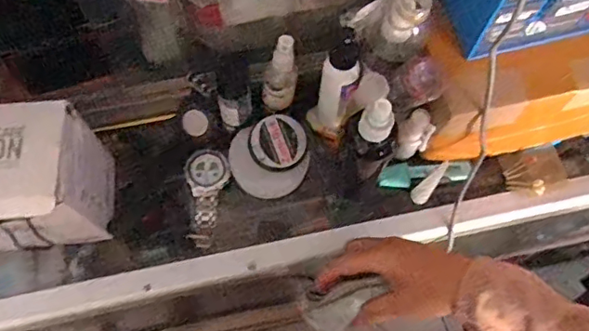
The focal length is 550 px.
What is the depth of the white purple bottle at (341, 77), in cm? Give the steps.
Opposite edges: (354, 41), (321, 123)
Real size ≈ 9.0 cm
Size in pixels = √((354 - 321)² + (123 - 41)²) = 88 px
Depth = focal length × real size / size in pixels = 550 × 9.0 / 88 = 56.2 cm
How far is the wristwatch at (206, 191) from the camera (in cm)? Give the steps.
Opposite edges: (204, 149), (208, 248)
Real size ≈ 10.4 cm
Size in pixels = √((208 - 204)² + (248 - 149)²) = 99 px
Depth = focal length × real size / size in pixels = 550 × 10.4 / 99 = 57.8 cm
